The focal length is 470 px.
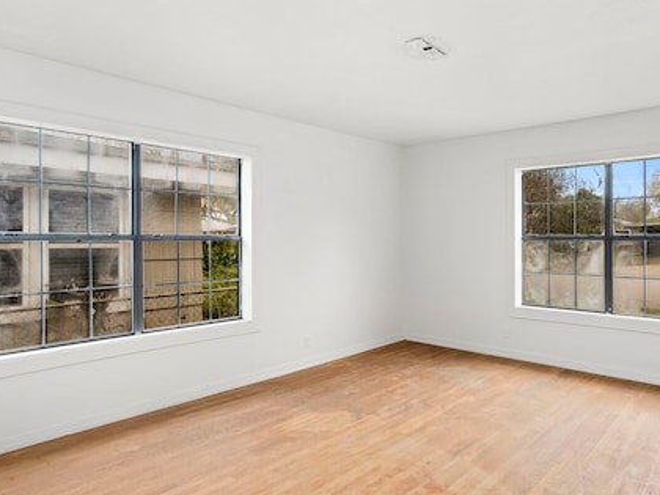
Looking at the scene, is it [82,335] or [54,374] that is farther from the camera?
[82,335]

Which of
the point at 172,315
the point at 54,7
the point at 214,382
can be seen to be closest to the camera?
the point at 54,7

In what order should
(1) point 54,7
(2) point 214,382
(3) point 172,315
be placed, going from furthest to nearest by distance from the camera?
(3) point 172,315 > (2) point 214,382 > (1) point 54,7

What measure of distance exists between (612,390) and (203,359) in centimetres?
366

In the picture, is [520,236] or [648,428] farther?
[520,236]

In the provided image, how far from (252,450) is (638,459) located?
247cm

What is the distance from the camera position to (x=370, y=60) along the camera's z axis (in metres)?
3.28

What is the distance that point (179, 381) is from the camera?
422cm

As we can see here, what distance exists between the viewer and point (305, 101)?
14.2 ft

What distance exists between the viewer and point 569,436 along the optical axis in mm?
3106

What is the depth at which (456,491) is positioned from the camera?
2.52 meters

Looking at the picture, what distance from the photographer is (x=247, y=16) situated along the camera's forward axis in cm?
274

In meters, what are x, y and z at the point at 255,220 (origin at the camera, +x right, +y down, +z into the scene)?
(-0.69, -0.25, 4.71)

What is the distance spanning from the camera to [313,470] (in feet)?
9.41

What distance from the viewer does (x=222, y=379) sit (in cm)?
448

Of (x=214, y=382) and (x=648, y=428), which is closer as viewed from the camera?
(x=648, y=428)

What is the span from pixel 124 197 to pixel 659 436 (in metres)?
4.65

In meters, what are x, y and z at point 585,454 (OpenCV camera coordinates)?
(1.64, 1.33, 2.82)

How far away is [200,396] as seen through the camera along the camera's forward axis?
4316 mm

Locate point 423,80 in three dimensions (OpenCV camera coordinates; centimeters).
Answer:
(74, -129, 364)

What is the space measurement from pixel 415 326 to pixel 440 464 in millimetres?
3382

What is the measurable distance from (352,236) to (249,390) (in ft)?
7.03

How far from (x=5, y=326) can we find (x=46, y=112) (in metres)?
3.31
